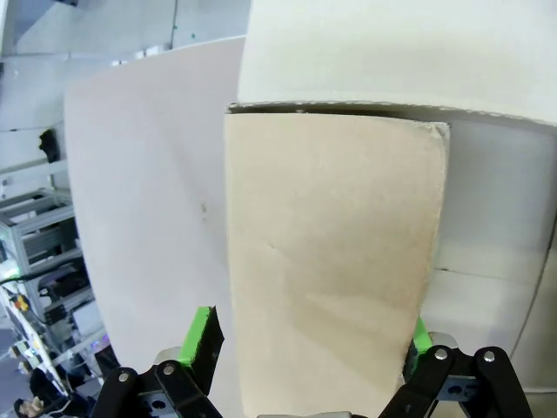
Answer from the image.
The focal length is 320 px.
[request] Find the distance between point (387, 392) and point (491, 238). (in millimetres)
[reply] 160 millimetres
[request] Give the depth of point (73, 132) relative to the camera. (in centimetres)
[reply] 43 centimetres
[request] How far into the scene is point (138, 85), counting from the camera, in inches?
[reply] 13 inches
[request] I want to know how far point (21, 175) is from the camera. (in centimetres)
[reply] 138 centimetres
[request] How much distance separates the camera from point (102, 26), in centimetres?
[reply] 155 centimetres
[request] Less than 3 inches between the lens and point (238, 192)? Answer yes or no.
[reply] no
